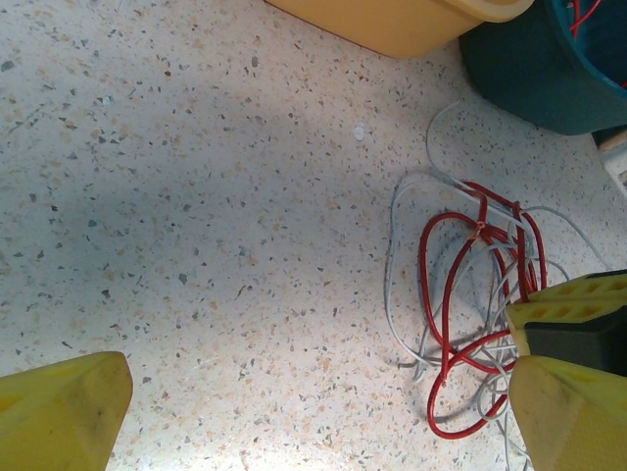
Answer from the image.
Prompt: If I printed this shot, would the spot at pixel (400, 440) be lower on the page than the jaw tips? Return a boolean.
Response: True.

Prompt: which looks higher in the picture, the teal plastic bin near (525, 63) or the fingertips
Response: The teal plastic bin near (525, 63).

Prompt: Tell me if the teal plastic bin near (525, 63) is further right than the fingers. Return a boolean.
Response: True

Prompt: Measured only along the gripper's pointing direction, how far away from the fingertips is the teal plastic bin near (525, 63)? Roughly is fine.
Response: 17 centimetres.

